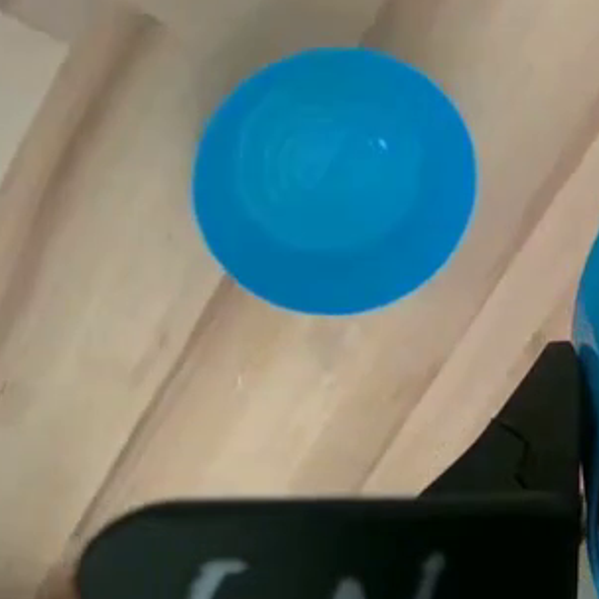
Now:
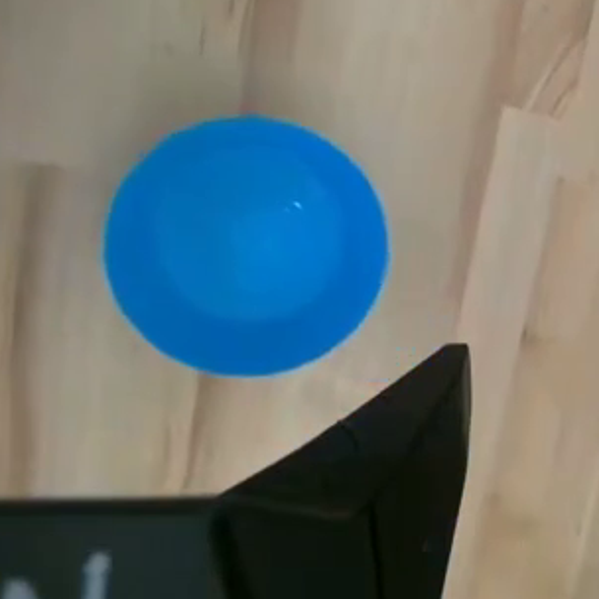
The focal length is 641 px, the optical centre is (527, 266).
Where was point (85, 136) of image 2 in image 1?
[204, 3]
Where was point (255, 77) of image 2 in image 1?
[395, 7]
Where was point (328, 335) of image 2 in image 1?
[373, 292]
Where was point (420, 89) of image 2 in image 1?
[541, 78]
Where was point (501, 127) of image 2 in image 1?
[597, 141]
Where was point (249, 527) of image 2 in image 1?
on the gripper
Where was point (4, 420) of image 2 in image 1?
[7, 263]
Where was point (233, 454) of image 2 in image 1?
[223, 367]
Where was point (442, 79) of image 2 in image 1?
[564, 76]
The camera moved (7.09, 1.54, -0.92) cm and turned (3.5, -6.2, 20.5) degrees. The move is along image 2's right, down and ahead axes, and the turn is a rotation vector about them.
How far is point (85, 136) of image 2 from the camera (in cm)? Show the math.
Match in image 1: (204, 3)
Lens distortion: small
Without the rotation = (204, 3) rotated by (-3.5, 6.2, -20.5) degrees = (231, 167)
Disparity in x = 231 - 85 = 146 px
Pixels from centre = 231 - 527 = -296 px
Depth = (focal length · move right - pixels from centre · move ahead) / disparity = (641 · 7.09 - (-296) · (-0.92)) / 146 = (4544.69 - 272.32) / 146 = 4272.37 / 146 = 29.3 cm
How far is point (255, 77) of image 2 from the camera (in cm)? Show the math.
Match in image 1: (395, 7)
Lens distortion: small
Without the rotation = (395, 7) rotated by (-3.5, 6.2, -20.5) degrees = (395, 103)
Disparity in x = 395 - 255 = 140 px
Pixels from centre = 395 - 527 = -132 px
Depth = (focal length · move right - pixels from centre · move ahead) / disparity = (641 · 7.09 - (-132) · (-0.92)) / 140 = (4544.69 - 121.44) / 140 = 4423.25 / 140 = 31.6 cm
